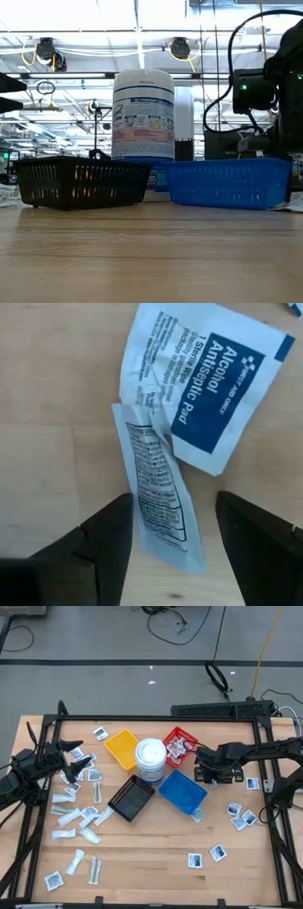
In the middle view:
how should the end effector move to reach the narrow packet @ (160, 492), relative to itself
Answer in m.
left 0.006m, then up 0.007m, then back 0.005m
